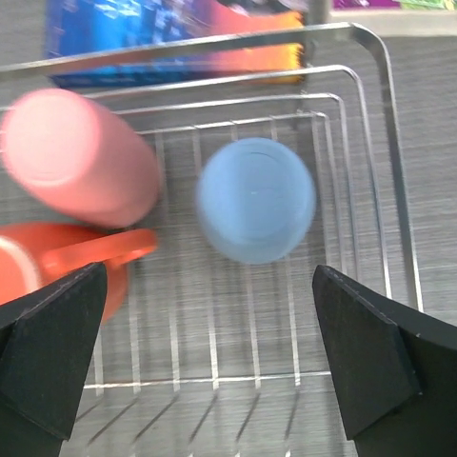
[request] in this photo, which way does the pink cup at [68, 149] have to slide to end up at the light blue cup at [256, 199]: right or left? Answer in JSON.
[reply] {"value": "right"}
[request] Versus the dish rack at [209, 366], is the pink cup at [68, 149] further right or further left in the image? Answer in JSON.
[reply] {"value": "left"}
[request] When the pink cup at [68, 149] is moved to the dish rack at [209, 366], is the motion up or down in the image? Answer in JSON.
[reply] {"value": "down"}
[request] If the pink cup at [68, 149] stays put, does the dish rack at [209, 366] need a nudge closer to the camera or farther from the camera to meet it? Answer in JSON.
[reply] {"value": "closer"}
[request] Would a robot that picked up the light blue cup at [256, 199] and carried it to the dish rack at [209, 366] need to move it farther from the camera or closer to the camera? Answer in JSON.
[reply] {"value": "farther"}
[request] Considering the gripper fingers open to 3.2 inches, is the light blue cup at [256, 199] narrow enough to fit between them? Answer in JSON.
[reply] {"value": true}
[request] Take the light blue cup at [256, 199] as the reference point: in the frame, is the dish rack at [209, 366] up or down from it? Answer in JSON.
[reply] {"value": "down"}
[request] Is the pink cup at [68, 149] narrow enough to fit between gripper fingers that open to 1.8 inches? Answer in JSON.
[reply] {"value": false}
